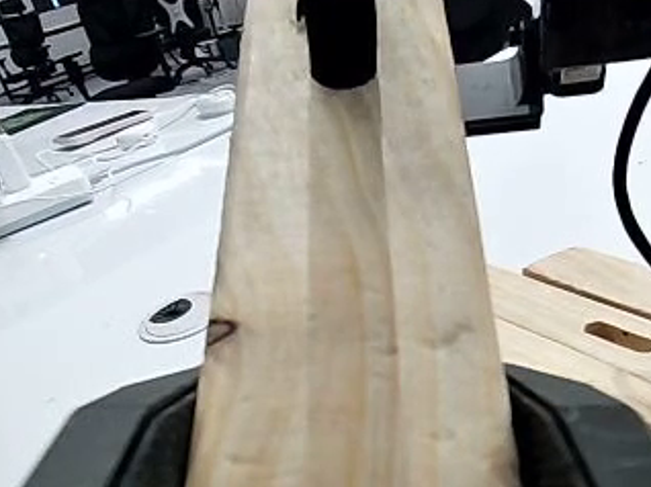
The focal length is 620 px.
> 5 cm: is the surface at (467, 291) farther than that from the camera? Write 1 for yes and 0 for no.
1
